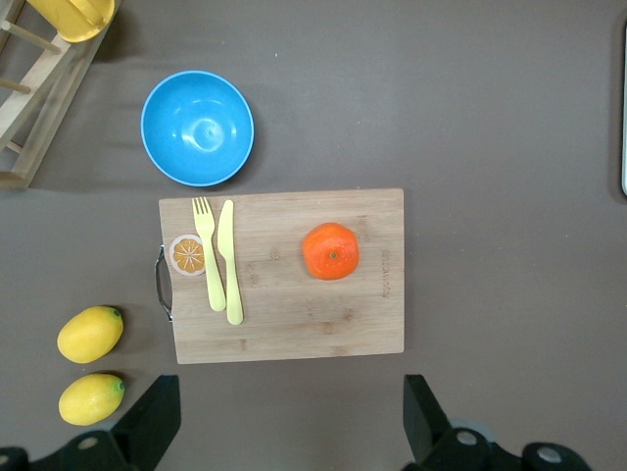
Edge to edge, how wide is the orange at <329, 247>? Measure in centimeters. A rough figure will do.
7 centimeters

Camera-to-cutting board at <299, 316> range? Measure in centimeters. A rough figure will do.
54 centimeters

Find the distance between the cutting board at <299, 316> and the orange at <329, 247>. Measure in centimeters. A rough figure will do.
13 centimeters

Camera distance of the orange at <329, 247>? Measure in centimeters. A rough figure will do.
46 centimeters

